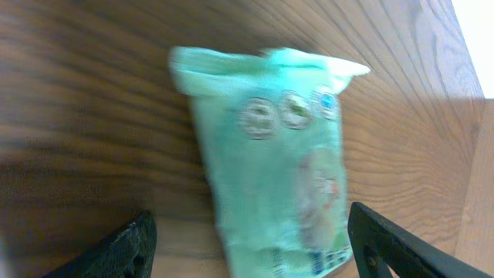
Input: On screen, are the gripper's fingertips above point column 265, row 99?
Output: no
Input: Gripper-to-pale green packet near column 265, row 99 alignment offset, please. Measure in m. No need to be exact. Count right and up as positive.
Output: [0.01, 0.05]
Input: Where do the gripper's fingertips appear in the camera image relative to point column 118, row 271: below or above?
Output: above
